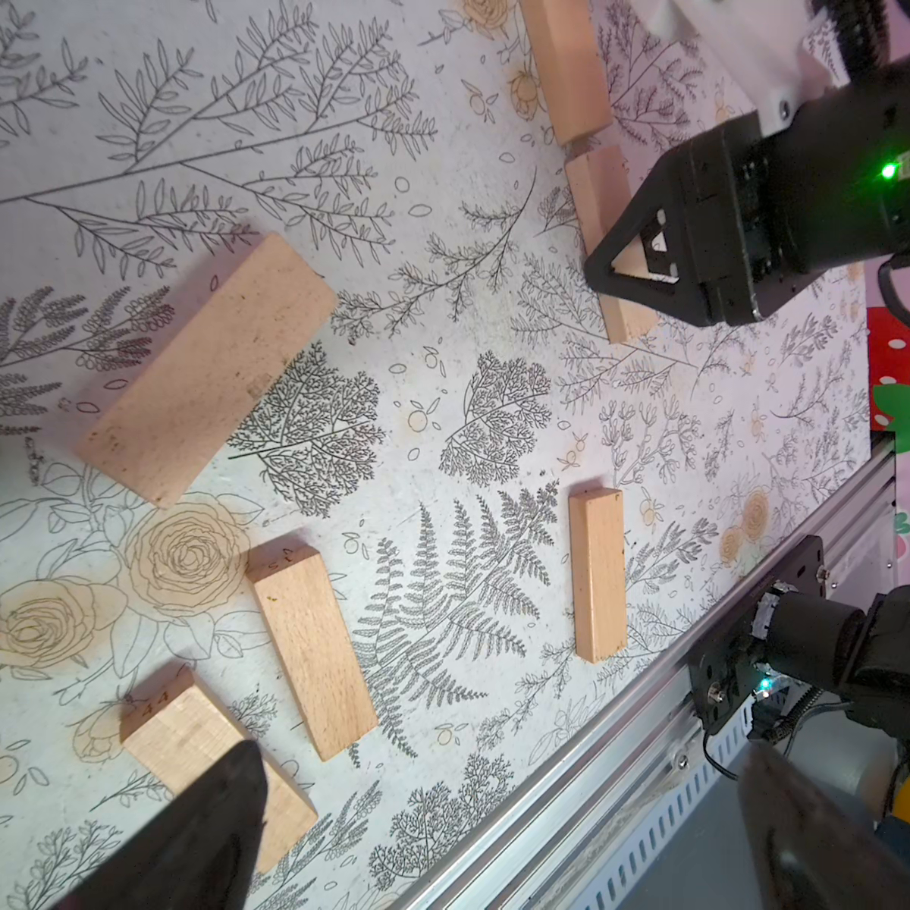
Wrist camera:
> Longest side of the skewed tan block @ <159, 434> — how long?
87 millimetres
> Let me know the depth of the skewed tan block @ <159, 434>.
156 millimetres
